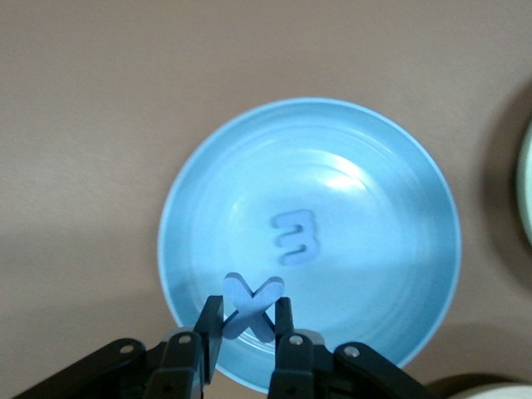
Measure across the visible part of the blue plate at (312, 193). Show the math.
Actual size: about 19.7 cm
Edges: (169, 195), (460, 250)
Size in pixels = sqrt((460 - 169)^2 + (250 - 195)^2) = 296 px
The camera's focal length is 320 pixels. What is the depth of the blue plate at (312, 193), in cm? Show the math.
Distance = focal length * actual size / size in pixels = 320 * 19.7 / 296 = 21.3 cm
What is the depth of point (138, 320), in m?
0.234
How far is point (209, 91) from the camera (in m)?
0.226
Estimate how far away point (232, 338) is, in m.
0.159
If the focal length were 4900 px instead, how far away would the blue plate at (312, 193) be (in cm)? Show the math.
Distance = focal length * actual size / size in pixels = 4900 * 19.7 / 296 = 326.1 cm
